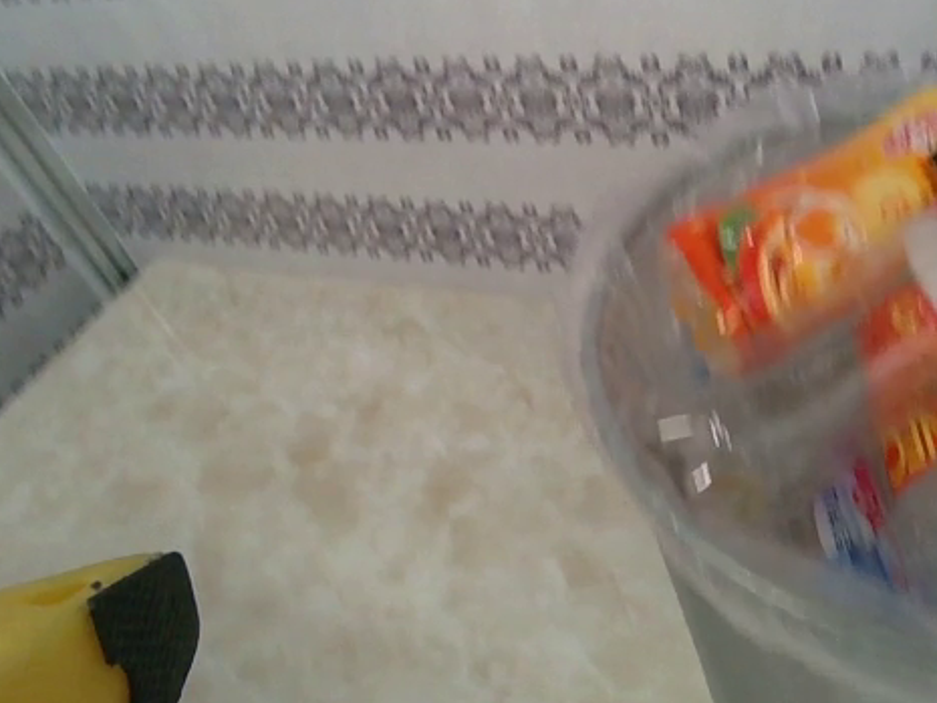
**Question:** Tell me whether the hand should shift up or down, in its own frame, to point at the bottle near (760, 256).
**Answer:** down

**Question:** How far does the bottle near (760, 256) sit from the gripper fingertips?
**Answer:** 20.5 cm

